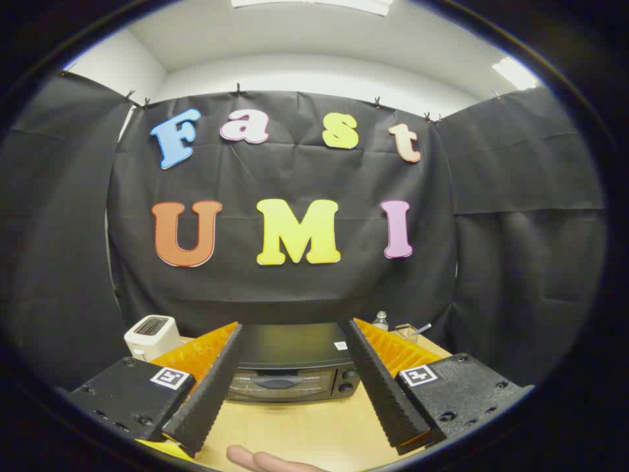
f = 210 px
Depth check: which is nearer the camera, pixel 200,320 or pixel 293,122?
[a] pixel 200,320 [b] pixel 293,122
a
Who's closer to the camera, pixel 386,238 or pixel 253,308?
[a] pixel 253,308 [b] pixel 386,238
a
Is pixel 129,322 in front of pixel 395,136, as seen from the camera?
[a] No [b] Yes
b
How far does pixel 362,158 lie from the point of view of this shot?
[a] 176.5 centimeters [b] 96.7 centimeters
b
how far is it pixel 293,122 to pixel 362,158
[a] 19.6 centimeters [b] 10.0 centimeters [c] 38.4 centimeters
c
